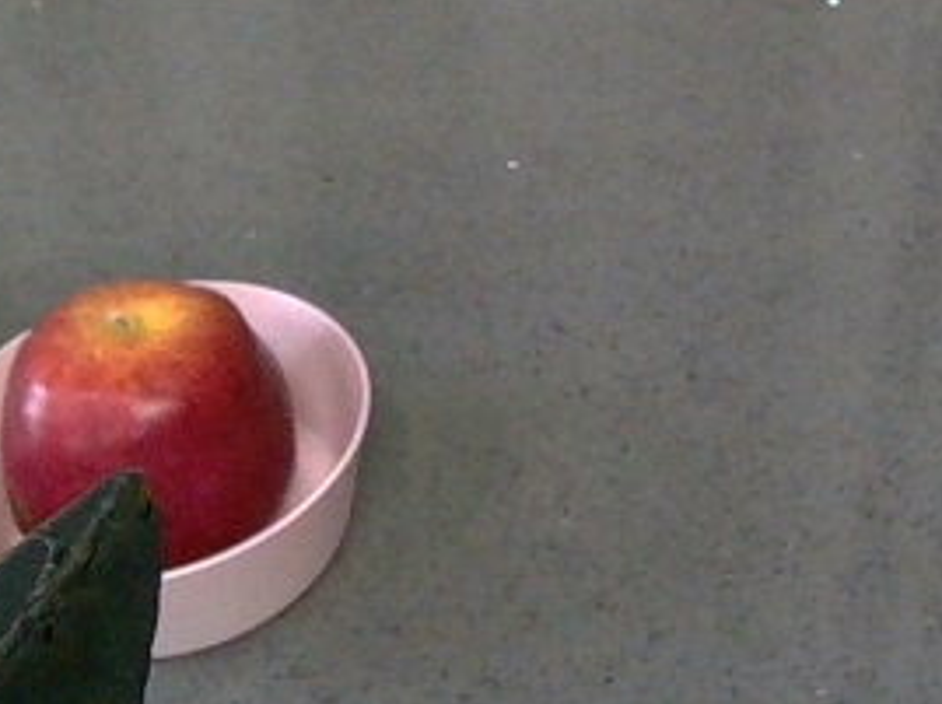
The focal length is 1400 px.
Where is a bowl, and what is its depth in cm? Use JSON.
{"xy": [250, 583], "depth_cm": 36.7}
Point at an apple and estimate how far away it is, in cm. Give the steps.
Pixel: (141, 376)
Edges: (1, 423), (292, 423)
Size in pixels = 292 − 1 = 291 px
Real size ≈ 7.6 cm
Distance = focal length × real size ÷ size in pixels = 1400 × 7.6 ÷ 291 = 36.6 cm
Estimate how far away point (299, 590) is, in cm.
38.7
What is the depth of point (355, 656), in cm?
37.4
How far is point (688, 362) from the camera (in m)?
0.477
